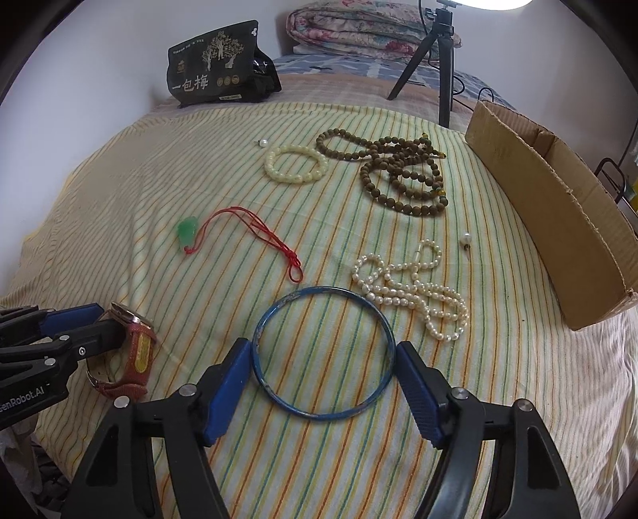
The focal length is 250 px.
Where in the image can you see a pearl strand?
(414, 287)

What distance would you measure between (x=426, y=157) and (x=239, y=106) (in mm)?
303

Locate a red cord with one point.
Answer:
(290, 255)

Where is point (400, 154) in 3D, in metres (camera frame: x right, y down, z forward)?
(0.072, -0.111, 0.193)

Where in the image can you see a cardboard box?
[558, 207]

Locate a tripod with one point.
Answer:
[446, 66]

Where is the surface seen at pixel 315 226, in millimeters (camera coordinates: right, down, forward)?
(-3, -33, 157)

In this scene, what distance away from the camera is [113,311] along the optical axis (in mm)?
106

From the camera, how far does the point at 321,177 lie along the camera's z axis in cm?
18.5

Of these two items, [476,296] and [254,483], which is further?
[476,296]

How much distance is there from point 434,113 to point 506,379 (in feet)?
1.246

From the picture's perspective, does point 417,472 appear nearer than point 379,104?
Yes

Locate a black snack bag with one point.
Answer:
[219, 68]

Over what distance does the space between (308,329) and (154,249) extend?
0.432 feet

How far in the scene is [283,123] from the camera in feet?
0.808

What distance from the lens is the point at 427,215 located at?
16.1cm

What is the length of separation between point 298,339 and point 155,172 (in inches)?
9.55

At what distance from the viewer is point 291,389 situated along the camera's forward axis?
107mm

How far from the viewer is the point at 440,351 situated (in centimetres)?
11.4

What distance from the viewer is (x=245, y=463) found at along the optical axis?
0.087m

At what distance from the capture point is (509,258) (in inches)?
5.58

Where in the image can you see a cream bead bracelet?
(295, 163)

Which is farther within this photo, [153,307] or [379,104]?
[379,104]
